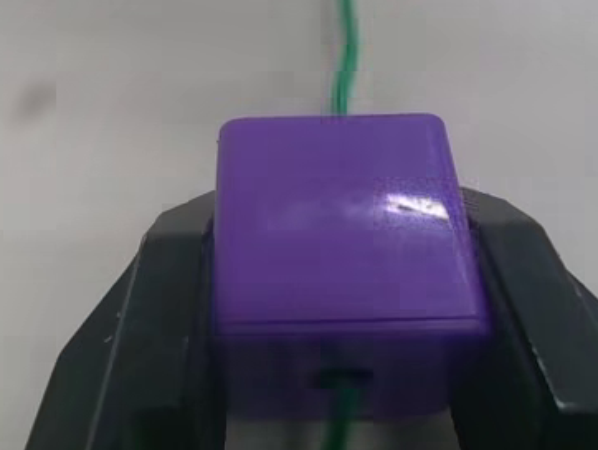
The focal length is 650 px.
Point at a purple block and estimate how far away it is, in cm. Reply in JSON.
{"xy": [346, 270], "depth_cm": 6.9}
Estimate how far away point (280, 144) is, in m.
0.080
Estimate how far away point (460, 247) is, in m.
0.070
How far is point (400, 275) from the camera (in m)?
0.069
